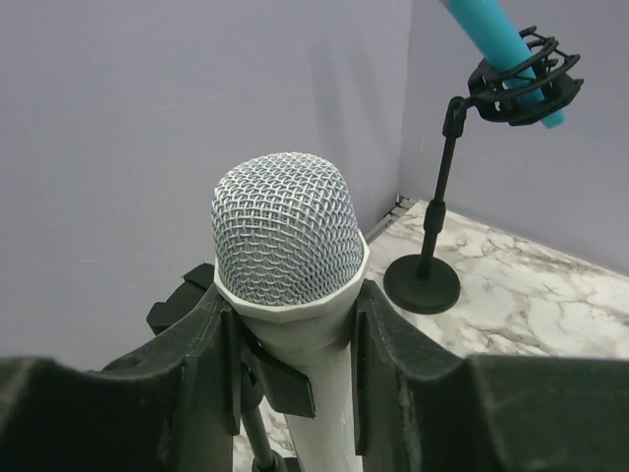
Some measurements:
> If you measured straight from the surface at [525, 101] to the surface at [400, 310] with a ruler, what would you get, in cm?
30.6 centimetres
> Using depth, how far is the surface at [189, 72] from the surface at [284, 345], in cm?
30.5 centimetres
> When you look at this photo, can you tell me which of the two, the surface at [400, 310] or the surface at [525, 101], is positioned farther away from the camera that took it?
the surface at [400, 310]
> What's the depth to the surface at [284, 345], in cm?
11.8 centimetres
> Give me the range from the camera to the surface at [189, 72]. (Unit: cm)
34.1 centimetres
